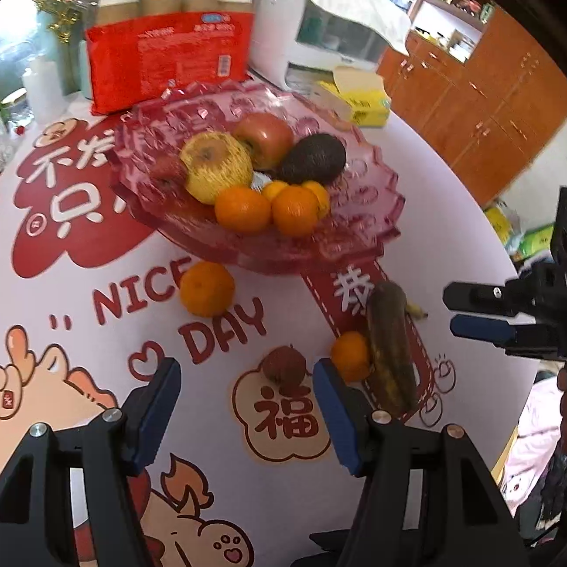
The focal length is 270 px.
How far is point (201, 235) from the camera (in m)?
0.170
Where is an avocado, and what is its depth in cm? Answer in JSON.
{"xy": [312, 159], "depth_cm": 22.7}
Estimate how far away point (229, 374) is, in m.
0.195
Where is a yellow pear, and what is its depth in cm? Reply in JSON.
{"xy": [216, 168], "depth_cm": 20.1}
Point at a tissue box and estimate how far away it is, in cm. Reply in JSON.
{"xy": [358, 100], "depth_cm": 34.2}
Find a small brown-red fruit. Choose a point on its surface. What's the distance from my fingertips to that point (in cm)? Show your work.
Where the fingertips would meet: pixel (242, 365), depth ~ 13.1 cm
Small brown-red fruit: pixel (284, 366), depth ~ 17.8 cm
Forward = object depth - fingertip depth = 17.8 - 13.1 = 4.7 cm
Right of the fingertips ~ 2.8 cm
Down from the fingertips ~ 1.3 cm
Distance = sqrt(forward**2 + right**2 + down**2) = sqrt(4.7**2 + 2.8**2 + 1.3**2) = 5.6 cm
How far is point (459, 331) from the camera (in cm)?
16.2
